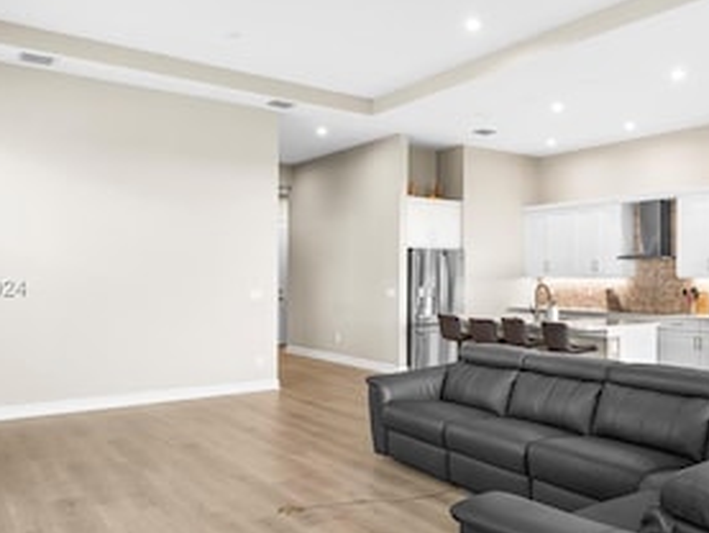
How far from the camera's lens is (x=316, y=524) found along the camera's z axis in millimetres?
3766

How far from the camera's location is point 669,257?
828 centimetres

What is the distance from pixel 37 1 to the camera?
19.6ft

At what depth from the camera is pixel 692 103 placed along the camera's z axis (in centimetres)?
697

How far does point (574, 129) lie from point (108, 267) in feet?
17.6

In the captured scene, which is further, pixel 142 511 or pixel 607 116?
pixel 607 116

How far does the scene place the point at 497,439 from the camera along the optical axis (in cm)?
380

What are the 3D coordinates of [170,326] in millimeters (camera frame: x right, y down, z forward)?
(-1781, 630, 7878)

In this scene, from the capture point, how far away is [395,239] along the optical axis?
9216 millimetres

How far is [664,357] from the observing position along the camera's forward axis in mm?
7553

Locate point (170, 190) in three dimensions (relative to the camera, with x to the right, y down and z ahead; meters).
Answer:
(-1.77, -0.76, 7.92)

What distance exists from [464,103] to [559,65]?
1.66 metres

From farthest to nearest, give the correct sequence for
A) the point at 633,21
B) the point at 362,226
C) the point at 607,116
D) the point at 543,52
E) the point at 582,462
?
the point at 362,226
the point at 607,116
the point at 543,52
the point at 633,21
the point at 582,462

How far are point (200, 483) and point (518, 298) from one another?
6482 millimetres

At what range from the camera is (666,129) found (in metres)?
8.24

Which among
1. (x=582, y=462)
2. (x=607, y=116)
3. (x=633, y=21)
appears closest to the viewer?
(x=582, y=462)

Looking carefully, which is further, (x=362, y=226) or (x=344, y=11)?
(x=362, y=226)

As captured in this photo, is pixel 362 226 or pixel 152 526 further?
pixel 362 226

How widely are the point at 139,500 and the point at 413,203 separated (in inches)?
226

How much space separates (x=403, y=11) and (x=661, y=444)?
3.76 meters

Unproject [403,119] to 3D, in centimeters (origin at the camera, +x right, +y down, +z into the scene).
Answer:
(63, -171, 837)

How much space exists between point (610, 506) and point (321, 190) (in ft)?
29.5

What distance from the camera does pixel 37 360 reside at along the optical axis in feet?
23.8
